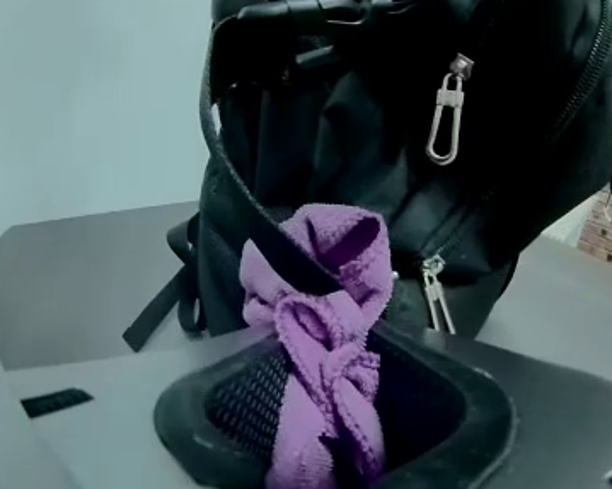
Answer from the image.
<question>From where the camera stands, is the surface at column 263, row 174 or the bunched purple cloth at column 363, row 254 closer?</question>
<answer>That would be the bunched purple cloth at column 363, row 254.</answer>
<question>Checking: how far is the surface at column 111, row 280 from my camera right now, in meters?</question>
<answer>0.36 m from the camera.</answer>
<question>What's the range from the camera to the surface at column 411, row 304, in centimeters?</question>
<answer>That's 11 cm.</answer>
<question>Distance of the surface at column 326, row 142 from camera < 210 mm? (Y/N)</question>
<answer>Y.</answer>
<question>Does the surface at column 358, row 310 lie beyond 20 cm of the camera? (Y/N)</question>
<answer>N.</answer>
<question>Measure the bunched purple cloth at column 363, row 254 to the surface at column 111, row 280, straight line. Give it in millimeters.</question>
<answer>roughly 432 mm</answer>
